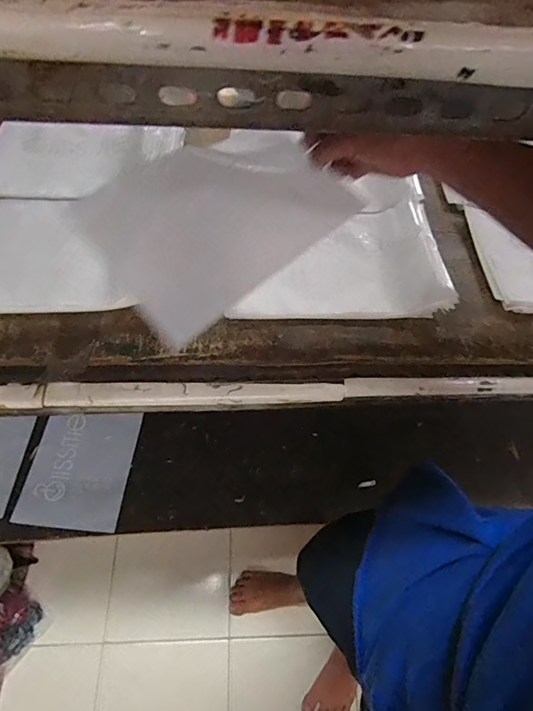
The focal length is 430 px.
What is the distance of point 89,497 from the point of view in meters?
0.753

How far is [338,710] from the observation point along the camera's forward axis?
1.019 meters

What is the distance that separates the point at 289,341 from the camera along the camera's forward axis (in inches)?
19.80

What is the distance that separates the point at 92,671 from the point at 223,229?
1109 mm

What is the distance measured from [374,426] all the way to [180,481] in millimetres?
384

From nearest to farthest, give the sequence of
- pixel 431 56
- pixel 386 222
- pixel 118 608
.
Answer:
pixel 431 56 → pixel 386 222 → pixel 118 608

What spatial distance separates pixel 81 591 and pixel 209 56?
1.267m

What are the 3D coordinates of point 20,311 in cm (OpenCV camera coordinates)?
(-28.4, -5.1, 50.2)

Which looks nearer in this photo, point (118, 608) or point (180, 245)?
point (180, 245)

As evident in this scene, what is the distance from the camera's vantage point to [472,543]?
38.5 cm

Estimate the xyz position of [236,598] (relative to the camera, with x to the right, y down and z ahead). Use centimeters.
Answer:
(-7.5, 61.8, 110.5)

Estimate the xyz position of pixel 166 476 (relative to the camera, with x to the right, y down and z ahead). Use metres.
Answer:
(-0.180, 0.217, 0.782)

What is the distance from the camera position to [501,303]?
1.768 ft

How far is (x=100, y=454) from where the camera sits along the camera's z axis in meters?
0.796

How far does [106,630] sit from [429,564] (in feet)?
3.165

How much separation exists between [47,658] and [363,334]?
3.583 feet

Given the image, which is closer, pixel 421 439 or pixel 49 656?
pixel 421 439

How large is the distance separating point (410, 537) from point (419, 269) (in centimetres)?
31.5

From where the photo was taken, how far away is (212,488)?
30.62 inches

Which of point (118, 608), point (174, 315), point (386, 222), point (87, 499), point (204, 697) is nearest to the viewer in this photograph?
point (174, 315)

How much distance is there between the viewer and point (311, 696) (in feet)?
3.382

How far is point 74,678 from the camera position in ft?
3.349

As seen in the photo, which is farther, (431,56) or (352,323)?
(352,323)
